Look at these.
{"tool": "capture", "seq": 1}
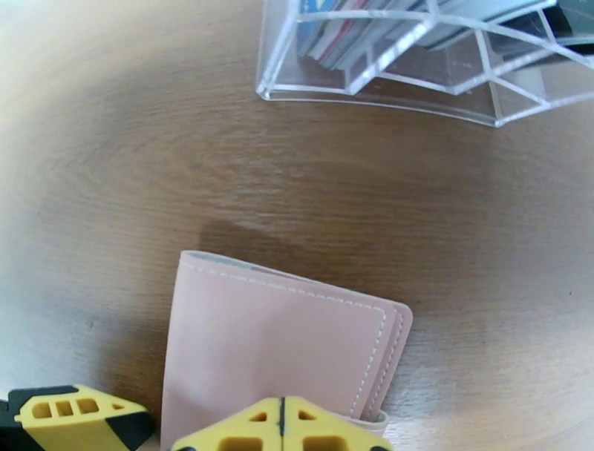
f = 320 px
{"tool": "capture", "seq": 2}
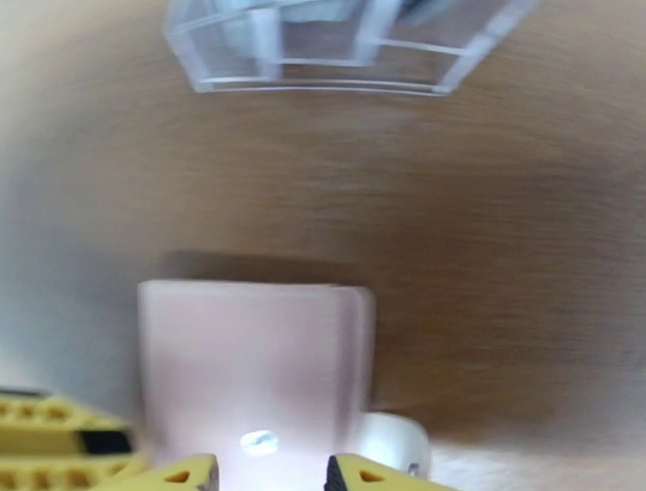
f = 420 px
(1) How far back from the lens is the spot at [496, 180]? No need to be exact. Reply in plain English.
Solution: The estimated depth of the spot at [496, 180] from the camera is 12 centimetres.
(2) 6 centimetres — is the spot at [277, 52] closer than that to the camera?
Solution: No
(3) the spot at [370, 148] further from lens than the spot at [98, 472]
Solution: Yes
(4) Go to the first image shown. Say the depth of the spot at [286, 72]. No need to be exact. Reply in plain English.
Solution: The spot at [286, 72] appears at a camera distance of 10 centimetres.
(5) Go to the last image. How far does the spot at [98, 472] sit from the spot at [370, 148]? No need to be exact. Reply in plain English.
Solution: From the spot at [370, 148] to the spot at [98, 472] it is 13 centimetres.
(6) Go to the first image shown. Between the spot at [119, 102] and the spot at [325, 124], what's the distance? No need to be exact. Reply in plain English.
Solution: Straight-line distance, the spot at [119, 102] to the spot at [325, 124]: 9 centimetres.
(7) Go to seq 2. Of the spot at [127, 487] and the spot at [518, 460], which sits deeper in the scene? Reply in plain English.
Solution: Between the spot at [127, 487] and the spot at [518, 460], the greater distance from the camera belongs to the spot at [518, 460].
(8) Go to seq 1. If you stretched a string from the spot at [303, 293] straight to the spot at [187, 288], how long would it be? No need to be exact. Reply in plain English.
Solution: The Euclidean distance from the spot at [303, 293] to the spot at [187, 288] measures 4 centimetres.
